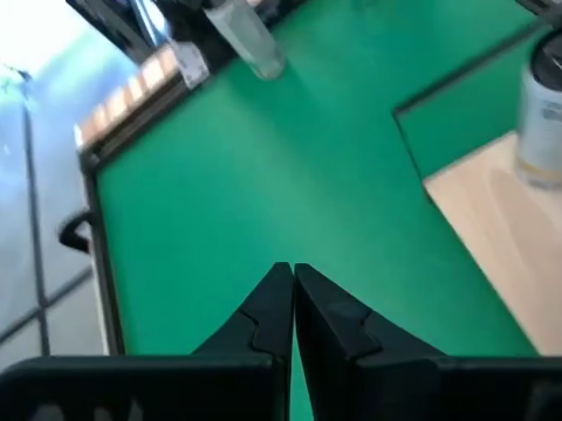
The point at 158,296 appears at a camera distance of 23.1 in.
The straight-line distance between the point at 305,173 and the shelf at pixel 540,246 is 11.4 in.
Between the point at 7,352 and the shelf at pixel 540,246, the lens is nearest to the shelf at pixel 540,246.
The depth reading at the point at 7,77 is 133.7 in.
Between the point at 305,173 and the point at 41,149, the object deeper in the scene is the point at 41,149.
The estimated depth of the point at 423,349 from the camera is 2.4 in.
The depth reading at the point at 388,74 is 21.2 in.
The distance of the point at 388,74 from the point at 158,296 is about 18.7 in.
